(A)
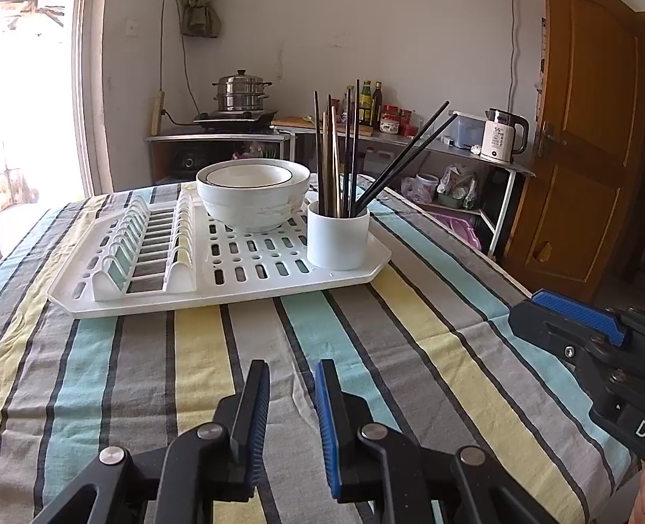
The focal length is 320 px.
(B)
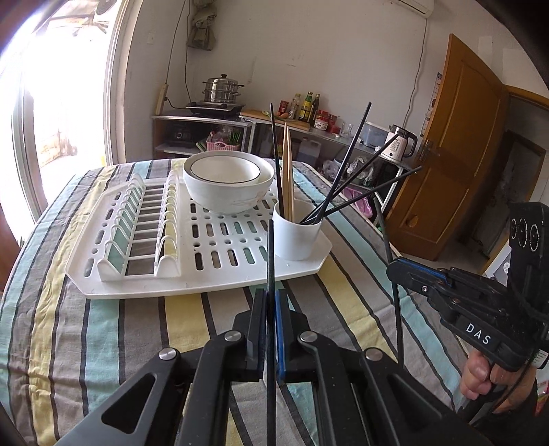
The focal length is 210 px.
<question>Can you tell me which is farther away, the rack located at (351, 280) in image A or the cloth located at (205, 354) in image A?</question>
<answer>The rack is farther.</answer>
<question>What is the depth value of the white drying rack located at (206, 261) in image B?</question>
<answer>Around 26.4 centimeters.</answer>
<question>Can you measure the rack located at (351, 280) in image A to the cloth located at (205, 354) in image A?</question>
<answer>My estimate is 16.0 centimeters.</answer>
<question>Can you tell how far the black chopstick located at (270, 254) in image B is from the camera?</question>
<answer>Approximately 15.3 centimeters.</answer>
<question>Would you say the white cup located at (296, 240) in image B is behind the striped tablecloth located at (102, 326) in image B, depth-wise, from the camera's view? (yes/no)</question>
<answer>yes</answer>
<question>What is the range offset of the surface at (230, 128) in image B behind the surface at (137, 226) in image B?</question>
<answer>The surface at (230, 128) in image B is farther by 94.1 centimeters.</answer>
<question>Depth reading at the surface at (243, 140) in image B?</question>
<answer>Approximately 122.2 centimeters.</answer>
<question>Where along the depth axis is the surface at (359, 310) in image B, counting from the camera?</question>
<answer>Approximately 26.0 centimeters.</answer>
